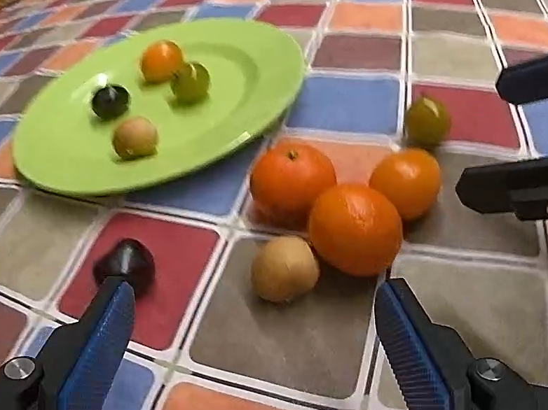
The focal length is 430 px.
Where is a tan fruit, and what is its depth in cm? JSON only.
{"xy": [284, 269], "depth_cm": 16.1}
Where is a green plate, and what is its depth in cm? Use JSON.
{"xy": [246, 90], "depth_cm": 29.3}
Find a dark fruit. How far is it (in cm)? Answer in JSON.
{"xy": [125, 263], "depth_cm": 18.0}
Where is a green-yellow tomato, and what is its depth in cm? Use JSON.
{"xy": [426, 119], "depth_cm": 21.6}
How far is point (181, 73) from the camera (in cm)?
28.3
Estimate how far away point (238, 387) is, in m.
0.149
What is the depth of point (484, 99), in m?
0.252
